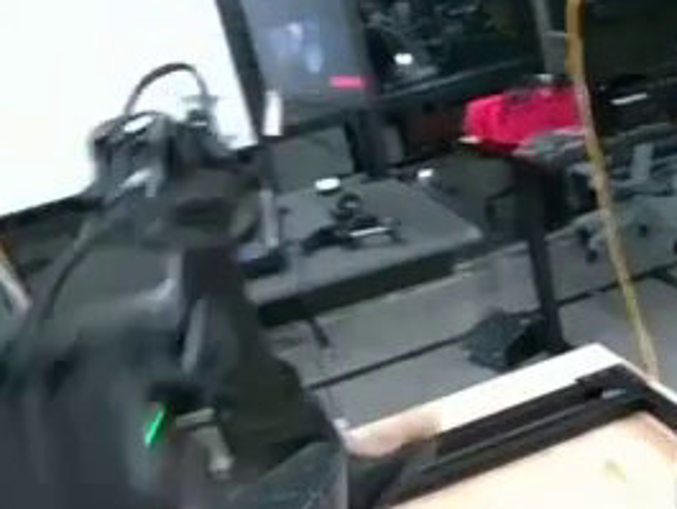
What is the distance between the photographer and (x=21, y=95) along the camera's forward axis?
3371 mm

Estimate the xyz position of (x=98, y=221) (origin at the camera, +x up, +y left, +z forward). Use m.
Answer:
(0.016, 0.123, 0.451)

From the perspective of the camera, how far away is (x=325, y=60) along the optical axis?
1.206 m

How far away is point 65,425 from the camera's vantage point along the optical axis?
27.8 cm

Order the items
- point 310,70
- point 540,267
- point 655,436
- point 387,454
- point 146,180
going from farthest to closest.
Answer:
point 540,267
point 310,70
point 387,454
point 655,436
point 146,180

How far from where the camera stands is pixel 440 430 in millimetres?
920

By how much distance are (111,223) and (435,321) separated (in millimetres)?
3233

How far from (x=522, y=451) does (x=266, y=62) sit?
911 mm

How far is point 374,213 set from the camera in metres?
1.321

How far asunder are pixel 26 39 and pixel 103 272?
322.6 cm

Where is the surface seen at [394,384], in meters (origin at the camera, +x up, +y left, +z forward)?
(-0.497, -0.220, 3.122)

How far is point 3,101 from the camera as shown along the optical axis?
11.036 ft

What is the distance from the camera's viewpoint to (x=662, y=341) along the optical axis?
299.6 cm

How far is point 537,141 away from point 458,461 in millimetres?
2157

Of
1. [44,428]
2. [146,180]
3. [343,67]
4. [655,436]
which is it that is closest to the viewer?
[44,428]

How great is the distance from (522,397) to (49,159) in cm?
287.0

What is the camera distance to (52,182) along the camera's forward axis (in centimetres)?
344.2

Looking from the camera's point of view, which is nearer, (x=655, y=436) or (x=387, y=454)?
(x=655, y=436)

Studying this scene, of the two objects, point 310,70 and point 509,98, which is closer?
point 310,70

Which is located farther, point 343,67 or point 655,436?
point 343,67

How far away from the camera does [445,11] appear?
3649mm

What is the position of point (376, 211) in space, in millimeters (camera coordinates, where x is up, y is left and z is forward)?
(68, -66, 1345)

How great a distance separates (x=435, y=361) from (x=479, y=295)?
0.620 meters
